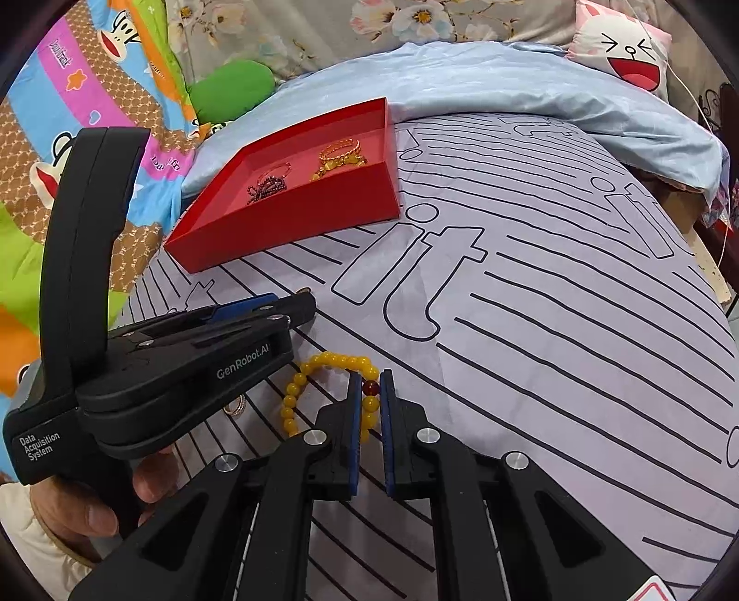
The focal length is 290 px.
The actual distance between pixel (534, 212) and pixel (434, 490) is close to 7.8 inches.
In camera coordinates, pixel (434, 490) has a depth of 2.5 inches.
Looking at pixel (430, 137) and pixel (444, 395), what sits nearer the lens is pixel (444, 395).
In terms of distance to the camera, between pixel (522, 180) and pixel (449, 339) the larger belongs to pixel (522, 180).
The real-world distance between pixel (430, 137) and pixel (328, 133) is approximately 6.2 inches.
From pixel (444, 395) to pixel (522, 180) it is 7.6 inches.
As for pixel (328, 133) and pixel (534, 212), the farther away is pixel (328, 133).
